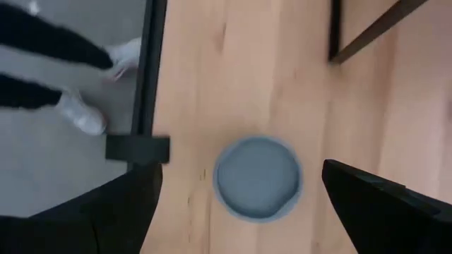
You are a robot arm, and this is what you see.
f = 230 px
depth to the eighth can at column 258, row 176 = 7in
